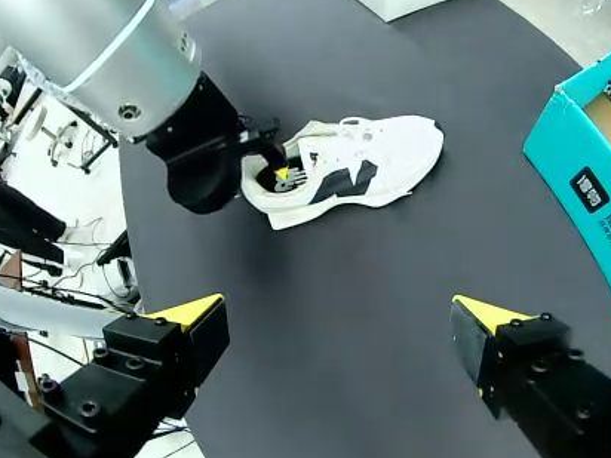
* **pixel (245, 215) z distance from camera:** 49.0 centimeters.
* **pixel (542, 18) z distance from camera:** 127.5 centimeters.
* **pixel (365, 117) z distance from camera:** 48.3 centimeters.
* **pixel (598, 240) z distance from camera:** 29.4 centimeters.
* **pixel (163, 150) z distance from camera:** 25.5 centimeters.
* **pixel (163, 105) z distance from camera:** 19.3 centimeters.
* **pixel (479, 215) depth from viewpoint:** 39.0 centimeters.
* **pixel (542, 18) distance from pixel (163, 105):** 238.9 centimeters.
